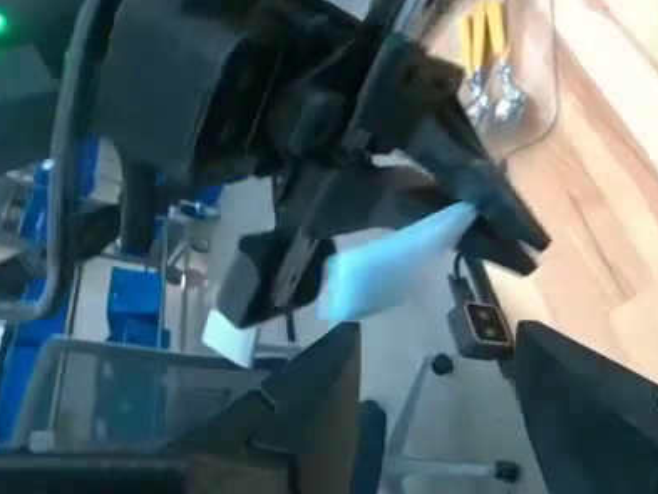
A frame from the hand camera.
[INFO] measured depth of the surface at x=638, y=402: 66 mm.
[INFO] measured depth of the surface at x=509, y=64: 568 mm.
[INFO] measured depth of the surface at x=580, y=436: 74 mm.
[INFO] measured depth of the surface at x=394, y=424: 1805 mm.
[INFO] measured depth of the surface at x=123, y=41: 154 mm.
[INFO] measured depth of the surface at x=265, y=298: 228 mm.
